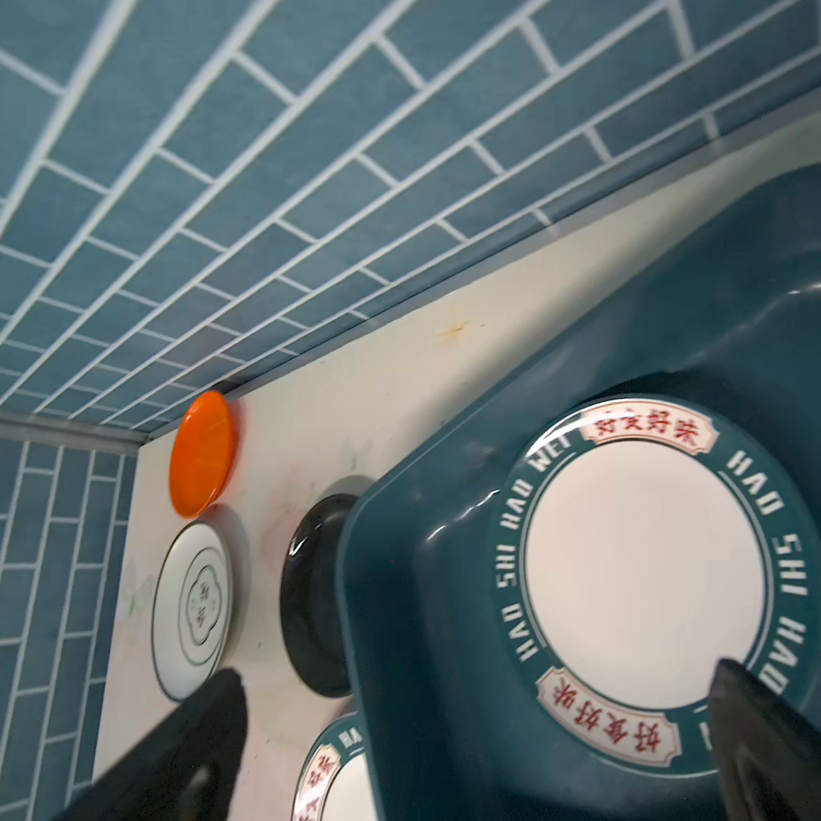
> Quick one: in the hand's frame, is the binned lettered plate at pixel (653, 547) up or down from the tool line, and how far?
down 8.6 centimeters
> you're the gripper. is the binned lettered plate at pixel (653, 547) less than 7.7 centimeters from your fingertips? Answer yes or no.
no
